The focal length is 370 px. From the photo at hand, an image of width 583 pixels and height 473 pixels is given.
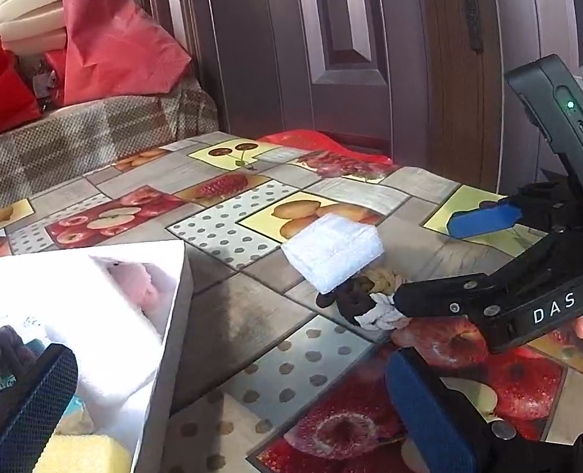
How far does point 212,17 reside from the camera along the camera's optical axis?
0.740 meters

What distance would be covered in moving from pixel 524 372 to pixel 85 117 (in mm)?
775

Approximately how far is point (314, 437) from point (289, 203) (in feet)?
0.934

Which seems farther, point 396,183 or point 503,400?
point 396,183

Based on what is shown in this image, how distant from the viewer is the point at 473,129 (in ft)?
1.645

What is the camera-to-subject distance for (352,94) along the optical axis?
2.584ft

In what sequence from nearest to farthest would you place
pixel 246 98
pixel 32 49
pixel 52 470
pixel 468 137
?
pixel 52 470 → pixel 468 137 → pixel 32 49 → pixel 246 98

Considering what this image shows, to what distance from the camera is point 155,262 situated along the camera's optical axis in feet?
0.877

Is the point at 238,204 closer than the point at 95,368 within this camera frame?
No

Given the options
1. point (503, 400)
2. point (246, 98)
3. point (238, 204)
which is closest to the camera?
point (503, 400)

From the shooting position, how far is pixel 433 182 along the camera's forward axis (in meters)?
0.430

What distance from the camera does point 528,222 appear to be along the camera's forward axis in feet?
0.708

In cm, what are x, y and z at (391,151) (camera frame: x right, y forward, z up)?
(22.0, 77.2, 18.2)

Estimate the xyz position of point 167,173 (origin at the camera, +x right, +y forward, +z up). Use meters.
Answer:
(-0.186, 0.538, 0.097)

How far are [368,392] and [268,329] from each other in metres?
0.082

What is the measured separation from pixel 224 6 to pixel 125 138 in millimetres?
395

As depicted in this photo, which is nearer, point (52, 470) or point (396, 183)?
point (52, 470)

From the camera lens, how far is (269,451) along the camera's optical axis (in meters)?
0.158

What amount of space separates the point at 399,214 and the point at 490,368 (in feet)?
0.674

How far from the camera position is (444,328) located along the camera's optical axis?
0.740ft

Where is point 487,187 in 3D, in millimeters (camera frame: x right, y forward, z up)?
(307, 521, 76)

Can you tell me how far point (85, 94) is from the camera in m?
0.644

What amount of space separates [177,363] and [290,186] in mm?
297
